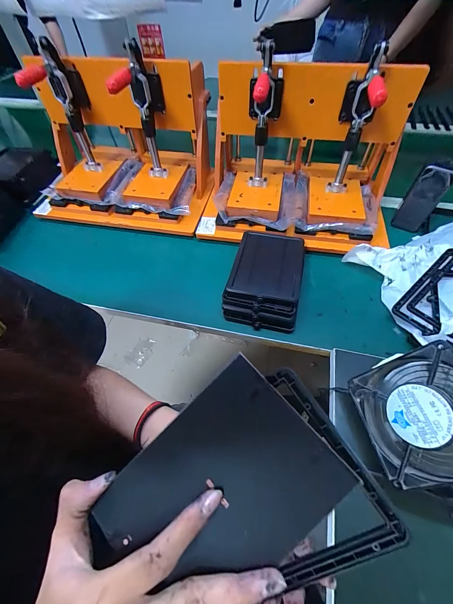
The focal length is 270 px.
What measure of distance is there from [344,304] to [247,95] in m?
0.412

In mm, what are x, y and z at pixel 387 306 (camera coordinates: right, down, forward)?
(271, 8, 448)

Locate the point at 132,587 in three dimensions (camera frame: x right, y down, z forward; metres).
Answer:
(-0.049, 0.150, 0.139)

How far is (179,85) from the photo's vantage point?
49.0 cm

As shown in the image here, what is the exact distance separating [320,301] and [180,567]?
40.4 centimetres

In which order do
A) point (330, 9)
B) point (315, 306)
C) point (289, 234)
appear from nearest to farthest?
point (315, 306), point (289, 234), point (330, 9)

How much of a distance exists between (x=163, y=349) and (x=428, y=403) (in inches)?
43.93

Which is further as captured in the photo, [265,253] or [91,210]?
[91,210]

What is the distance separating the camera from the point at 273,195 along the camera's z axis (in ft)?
1.776

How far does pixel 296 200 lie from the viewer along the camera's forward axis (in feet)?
1.775

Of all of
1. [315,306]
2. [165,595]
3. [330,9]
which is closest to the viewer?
[165,595]

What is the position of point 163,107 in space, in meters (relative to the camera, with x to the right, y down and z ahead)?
(-0.125, -0.385, 0.526)

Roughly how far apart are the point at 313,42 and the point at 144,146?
0.871 meters

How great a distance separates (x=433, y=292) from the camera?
1.410ft

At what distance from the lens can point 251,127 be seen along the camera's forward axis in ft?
1.695

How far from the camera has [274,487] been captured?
16.9cm

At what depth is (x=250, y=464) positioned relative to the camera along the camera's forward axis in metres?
0.176

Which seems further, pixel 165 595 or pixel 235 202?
pixel 235 202

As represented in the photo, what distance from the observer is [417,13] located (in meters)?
0.850

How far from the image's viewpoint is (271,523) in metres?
0.163

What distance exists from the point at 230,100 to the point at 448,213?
518 millimetres

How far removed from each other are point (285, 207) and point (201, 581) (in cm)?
52.3
